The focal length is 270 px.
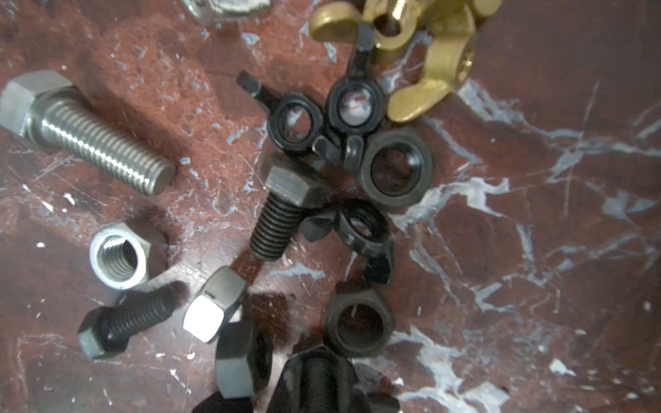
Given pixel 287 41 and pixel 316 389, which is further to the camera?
pixel 287 41

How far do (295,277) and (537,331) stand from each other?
95 mm

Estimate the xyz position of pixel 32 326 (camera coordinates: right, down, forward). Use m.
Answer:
(-0.139, 0.052, 0.115)

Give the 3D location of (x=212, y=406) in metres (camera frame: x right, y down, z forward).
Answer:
(-0.048, 0.076, 0.104)

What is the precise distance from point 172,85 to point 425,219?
0.352ft

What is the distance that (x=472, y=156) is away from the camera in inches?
3.95

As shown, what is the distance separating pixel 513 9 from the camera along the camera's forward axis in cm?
9.5

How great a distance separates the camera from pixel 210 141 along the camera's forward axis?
103mm

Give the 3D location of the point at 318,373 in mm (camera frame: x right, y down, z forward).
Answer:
(-4, 50, 84)

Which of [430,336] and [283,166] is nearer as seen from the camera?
[283,166]

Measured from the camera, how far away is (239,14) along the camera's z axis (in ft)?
0.300

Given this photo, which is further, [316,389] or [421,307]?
[421,307]

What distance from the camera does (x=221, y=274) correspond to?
0.092 meters

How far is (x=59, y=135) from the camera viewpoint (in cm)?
8.7

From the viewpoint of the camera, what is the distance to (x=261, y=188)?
0.105m

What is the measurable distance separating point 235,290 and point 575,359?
0.429 feet

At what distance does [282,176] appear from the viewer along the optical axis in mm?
82

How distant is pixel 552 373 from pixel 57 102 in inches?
7.99

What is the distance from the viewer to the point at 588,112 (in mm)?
98

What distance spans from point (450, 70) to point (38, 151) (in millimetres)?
160

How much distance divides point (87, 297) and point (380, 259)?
0.128 meters
